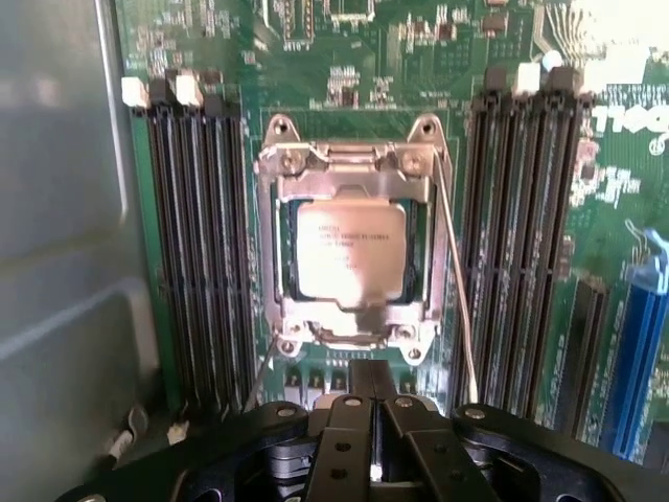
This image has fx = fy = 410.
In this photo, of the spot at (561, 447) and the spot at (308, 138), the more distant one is the spot at (308, 138).
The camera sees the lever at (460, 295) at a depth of 0.17 metres.
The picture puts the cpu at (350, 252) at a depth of 0.16 metres.
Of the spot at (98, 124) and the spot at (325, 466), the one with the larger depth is the spot at (98, 124).
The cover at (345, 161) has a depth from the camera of 0.15 metres.
